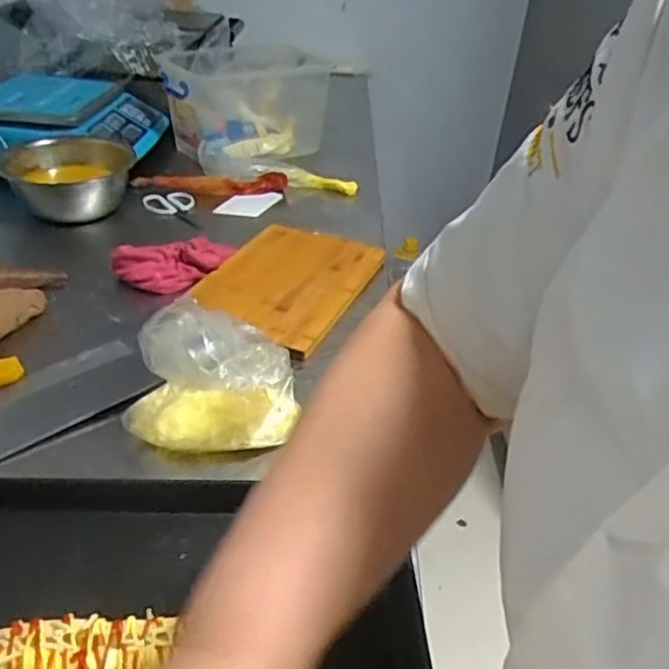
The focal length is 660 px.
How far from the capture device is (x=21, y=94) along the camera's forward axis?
1377 mm

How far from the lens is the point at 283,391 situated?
2.159 feet

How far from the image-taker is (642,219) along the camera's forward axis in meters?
0.200

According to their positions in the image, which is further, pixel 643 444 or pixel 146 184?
pixel 146 184

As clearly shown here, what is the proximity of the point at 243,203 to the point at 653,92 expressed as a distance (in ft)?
3.353

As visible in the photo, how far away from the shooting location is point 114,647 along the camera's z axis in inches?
17.41

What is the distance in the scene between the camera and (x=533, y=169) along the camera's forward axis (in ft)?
0.911

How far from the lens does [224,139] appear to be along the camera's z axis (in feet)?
4.307

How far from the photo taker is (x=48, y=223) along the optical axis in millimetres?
1064

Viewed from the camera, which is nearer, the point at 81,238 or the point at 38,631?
the point at 38,631

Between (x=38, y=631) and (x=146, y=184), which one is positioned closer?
(x=38, y=631)

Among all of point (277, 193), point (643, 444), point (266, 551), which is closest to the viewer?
point (643, 444)

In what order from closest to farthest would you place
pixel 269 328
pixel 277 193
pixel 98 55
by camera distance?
pixel 269 328
pixel 277 193
pixel 98 55

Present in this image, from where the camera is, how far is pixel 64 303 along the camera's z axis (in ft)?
2.798

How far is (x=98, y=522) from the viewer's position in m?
0.570

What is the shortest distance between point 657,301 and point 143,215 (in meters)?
1.019

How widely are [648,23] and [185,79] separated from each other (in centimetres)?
121.6

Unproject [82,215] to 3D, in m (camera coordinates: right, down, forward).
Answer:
(-0.410, -0.192, 1.079)

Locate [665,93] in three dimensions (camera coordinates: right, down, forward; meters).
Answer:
(0.099, -0.072, 0.202)

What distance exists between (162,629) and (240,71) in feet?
3.610

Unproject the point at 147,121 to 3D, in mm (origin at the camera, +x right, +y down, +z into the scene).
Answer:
(-391, -445, 1399)

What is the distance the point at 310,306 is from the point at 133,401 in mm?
278

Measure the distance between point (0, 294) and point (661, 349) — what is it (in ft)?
2.515
